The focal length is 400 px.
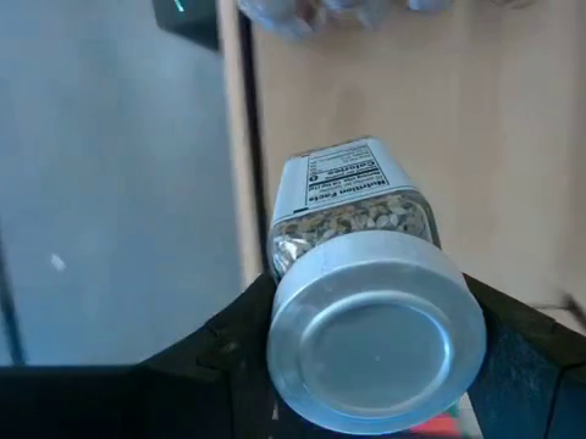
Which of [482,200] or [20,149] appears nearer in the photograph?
[482,200]

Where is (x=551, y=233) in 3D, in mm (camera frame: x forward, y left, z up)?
(225, -158, -9)

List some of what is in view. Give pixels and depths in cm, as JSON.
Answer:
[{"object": "silver-capped spice jar", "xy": [357, 293], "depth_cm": 7.2}]

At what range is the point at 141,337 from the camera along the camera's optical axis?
146.1 centimetres

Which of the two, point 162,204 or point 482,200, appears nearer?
point 482,200

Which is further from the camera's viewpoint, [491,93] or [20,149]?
[20,149]

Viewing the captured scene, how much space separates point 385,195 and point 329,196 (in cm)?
1.5

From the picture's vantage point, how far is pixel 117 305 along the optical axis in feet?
4.819

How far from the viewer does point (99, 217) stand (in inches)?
56.12

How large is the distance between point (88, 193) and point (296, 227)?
59.07 inches

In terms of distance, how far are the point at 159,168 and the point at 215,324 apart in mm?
1314

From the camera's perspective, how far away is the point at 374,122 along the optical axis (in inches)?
9.82

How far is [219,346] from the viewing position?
6.6 centimetres

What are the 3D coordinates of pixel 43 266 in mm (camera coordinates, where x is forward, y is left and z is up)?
(1557, 918, -175)

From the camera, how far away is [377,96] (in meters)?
0.246

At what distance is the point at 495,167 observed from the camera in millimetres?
230

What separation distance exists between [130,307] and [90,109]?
68.3 cm

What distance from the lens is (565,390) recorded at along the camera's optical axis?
0.053 meters
